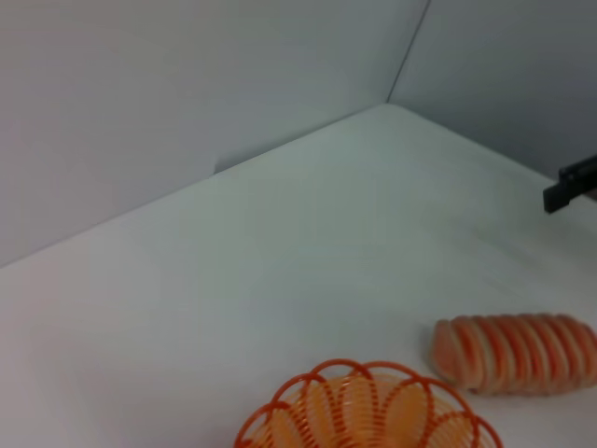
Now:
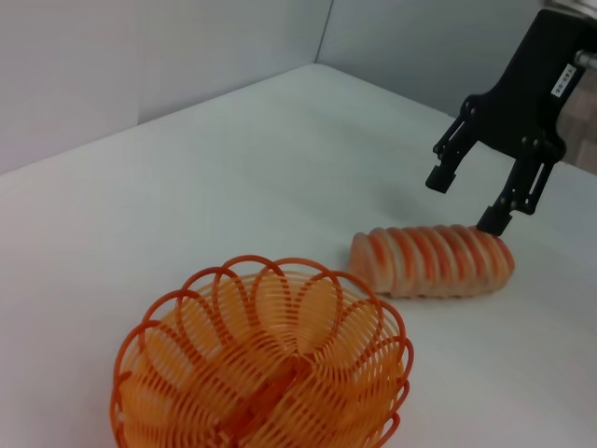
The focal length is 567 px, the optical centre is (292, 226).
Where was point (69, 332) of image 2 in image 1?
[155, 427]
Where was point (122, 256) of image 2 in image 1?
[204, 334]
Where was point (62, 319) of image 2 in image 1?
[148, 411]
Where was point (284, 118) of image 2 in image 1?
[358, 168]
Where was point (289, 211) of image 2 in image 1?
[367, 281]
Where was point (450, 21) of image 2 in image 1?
[534, 67]
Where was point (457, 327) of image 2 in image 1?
[546, 429]
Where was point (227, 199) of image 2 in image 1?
[304, 266]
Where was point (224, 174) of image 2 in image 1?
[301, 236]
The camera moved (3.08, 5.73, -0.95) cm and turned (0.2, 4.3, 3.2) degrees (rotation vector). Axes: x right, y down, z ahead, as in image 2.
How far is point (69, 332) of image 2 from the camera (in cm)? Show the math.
In image 1: (155, 427)
Lens distortion: small
Without the rotation = (155, 427) rotated by (-0.2, -4.3, -3.2) degrees = (121, 442)
Disparity in y = 442 - 332 = 110 px
Pixels from centre = 442 - 226 = 216 px
Depth = (focal length * move down - pixels from centre * move ahead) / disparity = (567 * 5.73 - 216 * (-0.95)) / 110 = (3248.91 - (-205.2)) / 110 = 3454.11 / 110 = 31.4 cm
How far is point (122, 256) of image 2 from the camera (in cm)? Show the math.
In image 1: (204, 334)
Lens distortion: small
Without the rotation = (204, 334) rotated by (-0.2, -4.3, -3.2) degrees = (166, 344)
Disparity in y = 344 - 256 = 88 px
Pixels from centre = 344 - 226 = 118 px
Depth = (focal length * move down - pixels from centre * move ahead) / disparity = (567 * 5.73 - 118 * (-0.95)) / 88 = (3248.91 - (-112.1)) / 88 = 3361.01 / 88 = 38.2 cm
